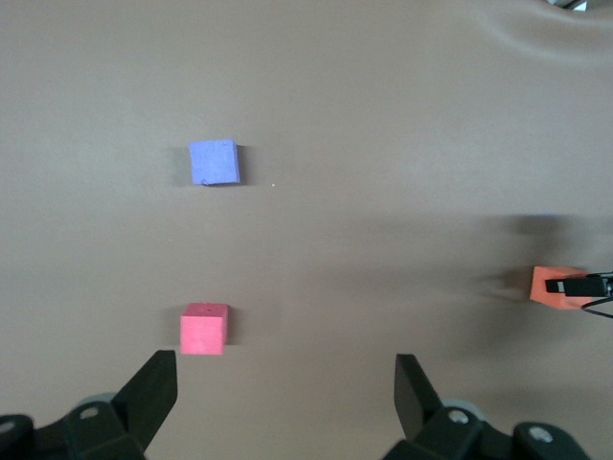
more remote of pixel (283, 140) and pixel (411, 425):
pixel (283, 140)
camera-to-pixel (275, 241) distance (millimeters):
596
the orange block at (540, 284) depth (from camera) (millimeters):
626
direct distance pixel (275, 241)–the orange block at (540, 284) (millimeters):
455
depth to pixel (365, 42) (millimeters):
571
